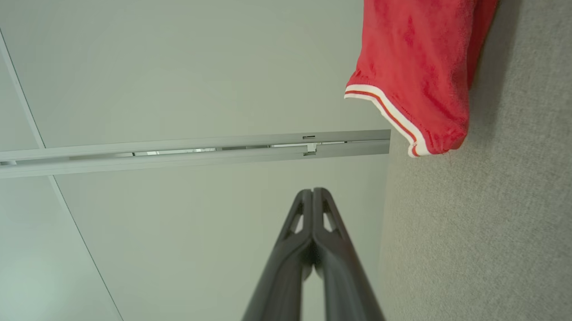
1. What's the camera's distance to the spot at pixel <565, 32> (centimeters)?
It's about 10.3 centimeters away.
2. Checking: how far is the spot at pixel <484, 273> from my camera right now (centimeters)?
Roughly 16.1 centimeters.
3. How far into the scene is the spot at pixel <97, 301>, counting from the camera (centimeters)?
69.4 centimeters or so.
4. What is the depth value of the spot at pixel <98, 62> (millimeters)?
Around 477 millimeters.
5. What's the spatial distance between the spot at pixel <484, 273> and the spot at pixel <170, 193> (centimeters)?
Straight line: 53.2 centimeters.
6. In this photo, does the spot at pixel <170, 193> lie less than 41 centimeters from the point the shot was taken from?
no
